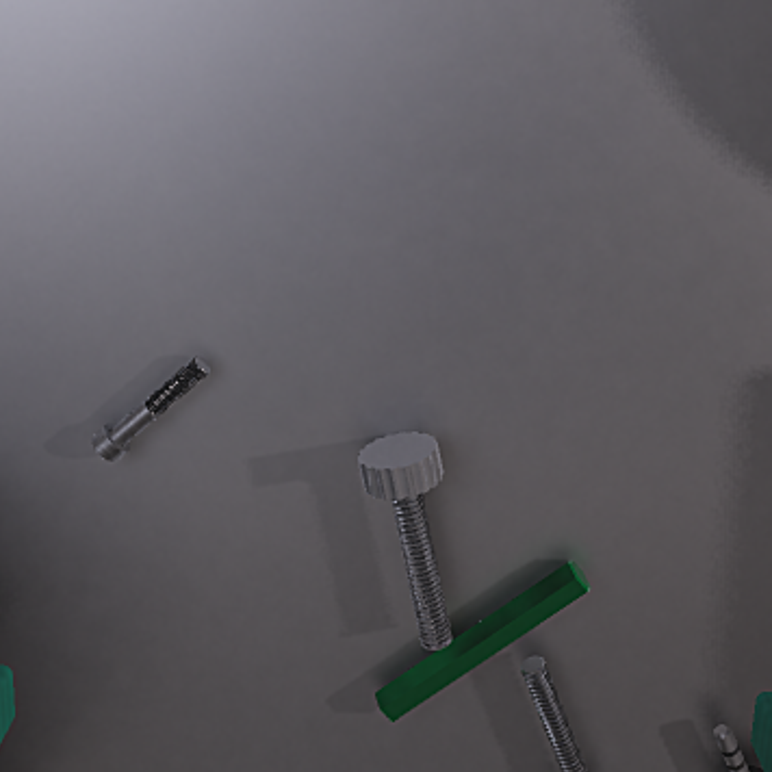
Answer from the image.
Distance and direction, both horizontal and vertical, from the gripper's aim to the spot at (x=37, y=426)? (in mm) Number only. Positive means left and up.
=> [+64, +10]
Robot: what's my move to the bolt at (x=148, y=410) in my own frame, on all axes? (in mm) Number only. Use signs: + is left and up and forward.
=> [+43, +15, +61]
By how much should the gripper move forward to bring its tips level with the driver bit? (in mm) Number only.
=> 62
